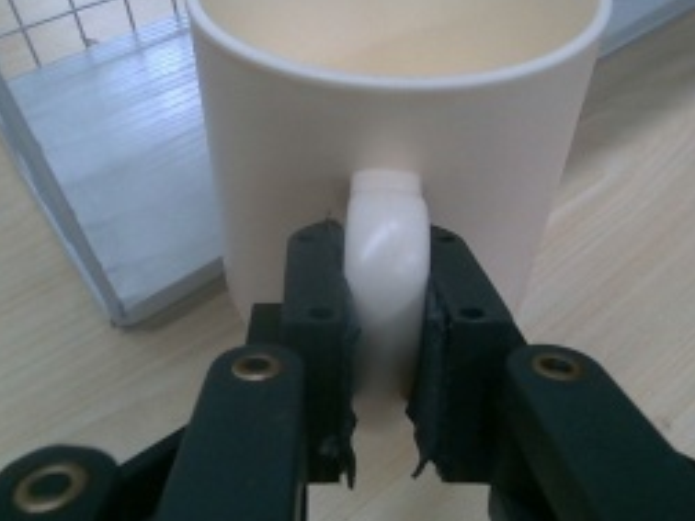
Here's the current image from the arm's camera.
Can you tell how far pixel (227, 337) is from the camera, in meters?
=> 0.21 m
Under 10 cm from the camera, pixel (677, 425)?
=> nope
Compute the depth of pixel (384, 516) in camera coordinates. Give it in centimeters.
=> 18 cm
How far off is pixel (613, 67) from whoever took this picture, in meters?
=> 0.31 m
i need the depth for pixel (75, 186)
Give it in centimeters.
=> 23 cm
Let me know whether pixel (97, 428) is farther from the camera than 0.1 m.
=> yep
